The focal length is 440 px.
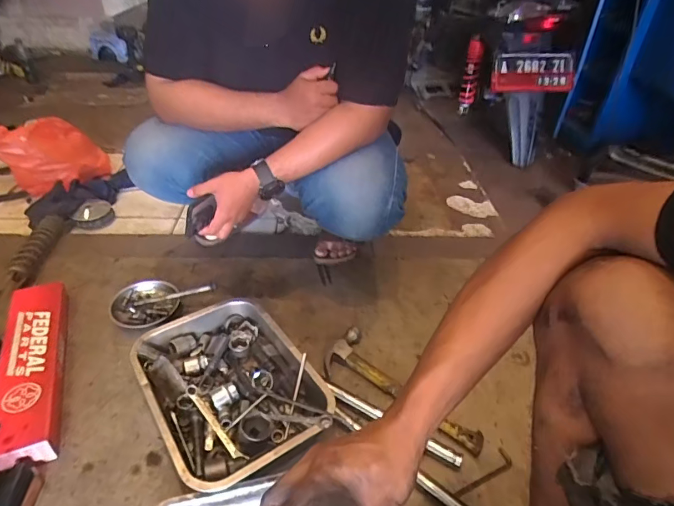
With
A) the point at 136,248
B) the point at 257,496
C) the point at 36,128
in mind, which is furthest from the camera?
the point at 36,128

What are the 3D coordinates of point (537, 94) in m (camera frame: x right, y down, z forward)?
(0.675, -0.535, 1.534)

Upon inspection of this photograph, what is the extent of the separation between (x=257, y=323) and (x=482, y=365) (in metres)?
0.62

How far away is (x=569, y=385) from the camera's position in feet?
1.12

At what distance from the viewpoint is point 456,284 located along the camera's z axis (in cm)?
106.8

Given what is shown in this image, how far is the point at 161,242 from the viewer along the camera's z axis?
1.22m

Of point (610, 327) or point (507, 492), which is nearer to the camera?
point (610, 327)

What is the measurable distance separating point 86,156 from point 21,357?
107.6cm

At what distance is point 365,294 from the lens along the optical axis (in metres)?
1.04

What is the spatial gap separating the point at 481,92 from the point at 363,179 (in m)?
1.34

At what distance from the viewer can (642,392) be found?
29.0 cm

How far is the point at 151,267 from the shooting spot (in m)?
1.08

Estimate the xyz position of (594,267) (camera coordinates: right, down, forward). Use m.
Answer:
(0.180, 0.011, 0.317)

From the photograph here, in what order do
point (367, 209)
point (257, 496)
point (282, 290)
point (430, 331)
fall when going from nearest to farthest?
point (257, 496) → point (367, 209) → point (430, 331) → point (282, 290)

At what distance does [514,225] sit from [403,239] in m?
0.37

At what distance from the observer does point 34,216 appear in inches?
54.81

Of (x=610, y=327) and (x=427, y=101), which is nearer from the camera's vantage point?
(x=610, y=327)

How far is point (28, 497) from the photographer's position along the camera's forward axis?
623 mm

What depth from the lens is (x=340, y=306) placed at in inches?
39.21

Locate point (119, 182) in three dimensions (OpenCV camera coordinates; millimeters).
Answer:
(-773, -250, 1525)

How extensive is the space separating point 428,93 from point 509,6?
0.87 metres

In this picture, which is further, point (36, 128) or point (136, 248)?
point (36, 128)

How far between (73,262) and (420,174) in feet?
3.74
